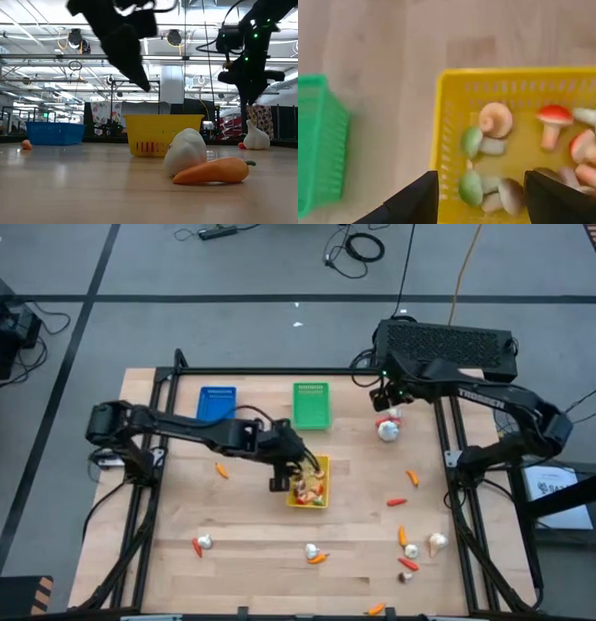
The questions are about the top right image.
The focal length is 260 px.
- How far past the fingertips, in the pointing direction, is the yellow basket at <552, 74>, in cm? No need to be exact. Reply in plain English.
- The approach-axis offset between the TCP and the yellow basket at <552, 74> is 9 cm.
- How far is the yellow basket at <552, 74> from the tool's pointing line, up or down, in the wrist camera image, in cm? No need to be exact. Reply in plain English.
- The up/down offset of the yellow basket at <552, 74> from the tool axis, in the gripper frame, is 4 cm up.
- Is the yellow basket at <552, 74> left or right of the gripper, and by how much, in cm? No need to be exact. Reply in plain English.
- To be in line with the yellow basket at <552, 74>, the fingertips should slide 5 cm right.
